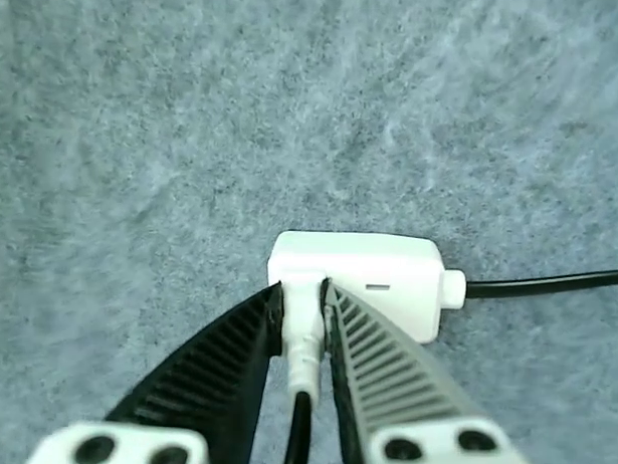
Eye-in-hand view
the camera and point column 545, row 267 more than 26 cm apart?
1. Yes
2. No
2.

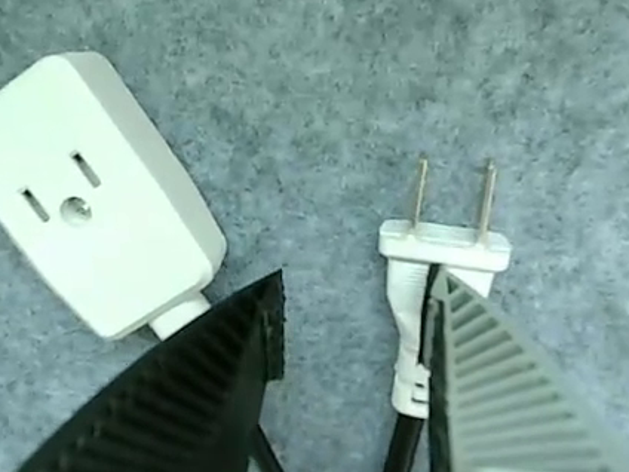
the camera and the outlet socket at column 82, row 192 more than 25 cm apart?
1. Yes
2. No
2.

